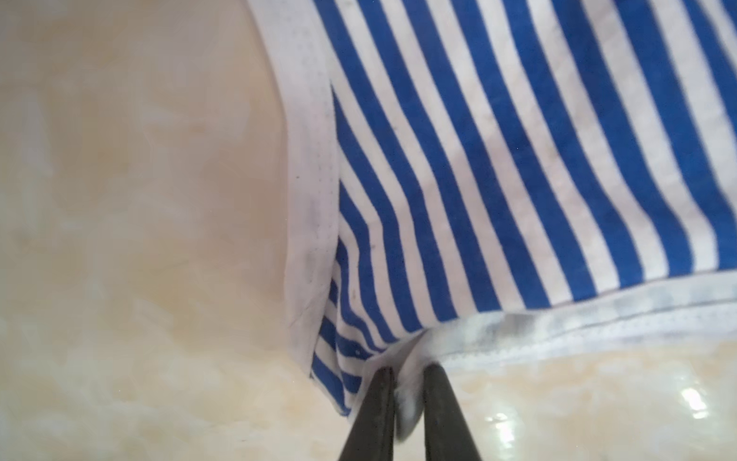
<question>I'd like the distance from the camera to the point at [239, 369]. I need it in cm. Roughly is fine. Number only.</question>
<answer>12</answer>
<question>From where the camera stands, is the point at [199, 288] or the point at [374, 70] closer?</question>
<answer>point at [374, 70]</answer>
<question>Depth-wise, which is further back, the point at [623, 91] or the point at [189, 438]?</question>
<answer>point at [189, 438]</answer>
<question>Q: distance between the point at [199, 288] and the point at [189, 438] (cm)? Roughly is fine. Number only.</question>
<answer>7</answer>
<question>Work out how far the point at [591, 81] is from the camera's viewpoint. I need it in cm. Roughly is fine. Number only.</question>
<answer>6</answer>
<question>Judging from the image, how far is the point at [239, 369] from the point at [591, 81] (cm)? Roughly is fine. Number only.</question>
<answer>14</answer>
